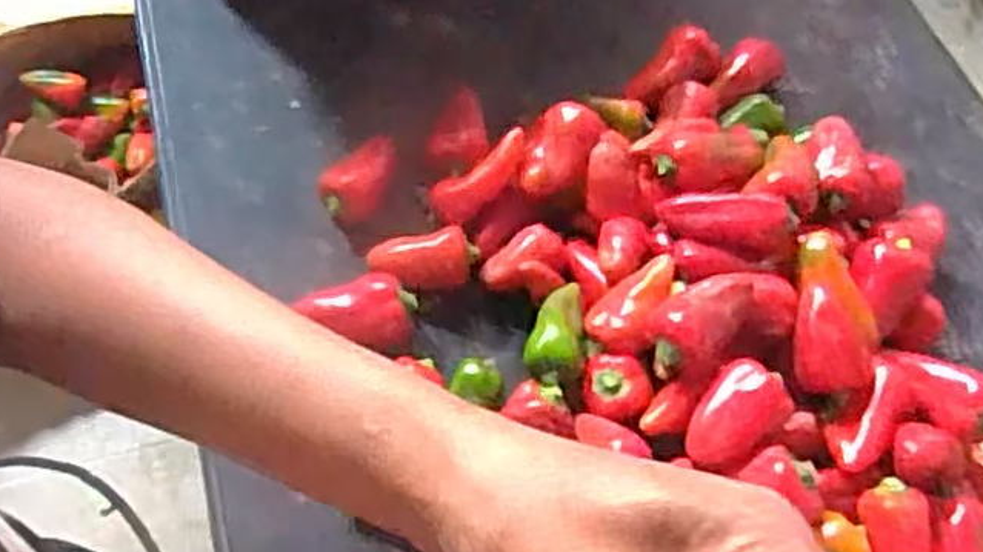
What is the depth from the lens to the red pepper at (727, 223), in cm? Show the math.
Opposite edges: (658, 203), (795, 244)
Actual size across the view ~ 10.5 cm
Size in the image = sqrt((795 - 658)**2 + (244 - 203)**2) = 143 px
Focal length ~ 970 px
Depth = focal length * actual size / size in the image = 970 * 10.5 / 143 = 71.2 cm
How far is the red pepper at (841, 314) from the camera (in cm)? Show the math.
Opposite edges: (828, 230), (818, 397)
Actual size across the view ~ 11.6 cm
Size in the image = sqrt((828 - 818)**2 + (397 - 230)**2) = 167 px
Depth = focal length * actual size / size in the image = 970 * 11.6 / 167 = 67.4 cm
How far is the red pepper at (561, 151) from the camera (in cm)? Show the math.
Opposite edges: (576, 101), (538, 203)
Actual size across the view ~ 8.7 cm
Size in the image = sqrt((576 - 538)**2 + (203 - 101)**2) = 109 px
Depth = focal length * actual size / size in the image = 970 * 8.7 / 109 = 77.4 cm
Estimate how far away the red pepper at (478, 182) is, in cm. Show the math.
Opposite edges: (432, 211), (528, 140)
Actual size across the view ~ 9.4 cm
Size in the image = sqrt((528 - 432)**2 + (211 - 140)**2) = 119 px
Depth = focal length * actual size / size in the image = 970 * 9.4 / 119 = 76.6 cm
